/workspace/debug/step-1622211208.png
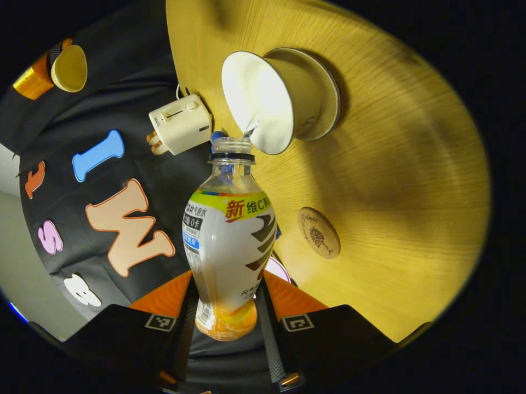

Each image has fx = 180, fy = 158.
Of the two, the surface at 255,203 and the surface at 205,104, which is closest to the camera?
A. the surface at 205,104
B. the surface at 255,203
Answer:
B. the surface at 255,203
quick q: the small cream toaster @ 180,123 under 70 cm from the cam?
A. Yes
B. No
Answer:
A. Yes
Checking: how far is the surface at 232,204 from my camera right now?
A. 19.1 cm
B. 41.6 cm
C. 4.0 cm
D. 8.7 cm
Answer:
D. 8.7 cm
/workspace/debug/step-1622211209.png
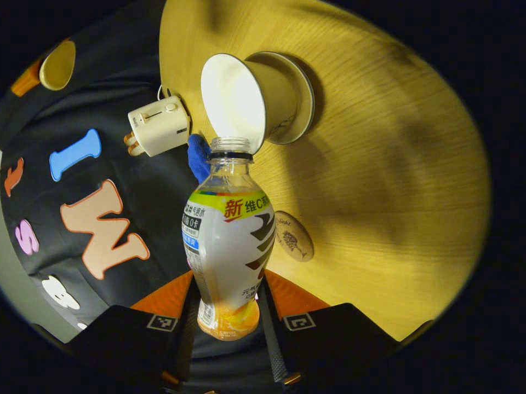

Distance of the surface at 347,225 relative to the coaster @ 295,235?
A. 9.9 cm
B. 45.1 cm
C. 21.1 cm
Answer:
A. 9.9 cm
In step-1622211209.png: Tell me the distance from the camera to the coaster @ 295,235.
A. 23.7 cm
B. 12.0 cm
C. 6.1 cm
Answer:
A. 23.7 cm
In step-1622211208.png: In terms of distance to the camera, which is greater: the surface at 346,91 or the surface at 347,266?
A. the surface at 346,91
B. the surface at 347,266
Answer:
B. the surface at 347,266
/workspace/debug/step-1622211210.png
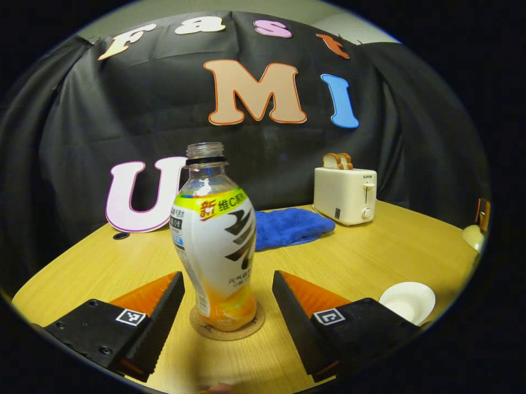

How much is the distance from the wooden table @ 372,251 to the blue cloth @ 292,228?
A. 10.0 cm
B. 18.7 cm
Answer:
B. 18.7 cm
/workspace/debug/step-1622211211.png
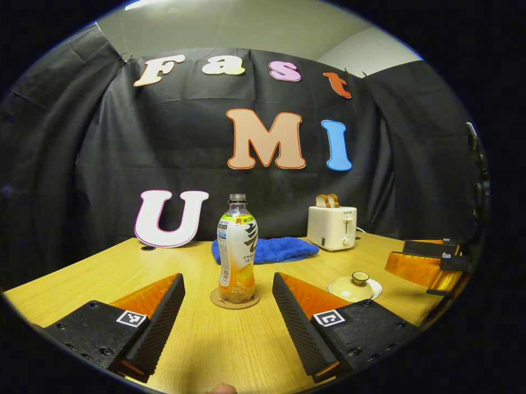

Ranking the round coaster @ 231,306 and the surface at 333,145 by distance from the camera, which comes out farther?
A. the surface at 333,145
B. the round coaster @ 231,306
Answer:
A. the surface at 333,145
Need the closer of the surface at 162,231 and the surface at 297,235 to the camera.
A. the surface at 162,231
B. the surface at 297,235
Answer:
A. the surface at 162,231
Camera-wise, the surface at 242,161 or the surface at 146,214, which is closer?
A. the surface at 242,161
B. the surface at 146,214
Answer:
B. the surface at 146,214
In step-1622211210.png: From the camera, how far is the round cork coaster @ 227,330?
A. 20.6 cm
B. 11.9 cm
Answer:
B. 11.9 cm
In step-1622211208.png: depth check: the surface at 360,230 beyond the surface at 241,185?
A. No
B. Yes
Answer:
B. Yes
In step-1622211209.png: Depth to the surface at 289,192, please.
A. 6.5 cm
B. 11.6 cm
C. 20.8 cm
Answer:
C. 20.8 cm
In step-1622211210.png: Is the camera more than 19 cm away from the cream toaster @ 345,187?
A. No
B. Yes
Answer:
B. Yes
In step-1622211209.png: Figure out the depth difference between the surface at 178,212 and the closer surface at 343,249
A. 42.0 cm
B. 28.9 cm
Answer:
A. 42.0 cm
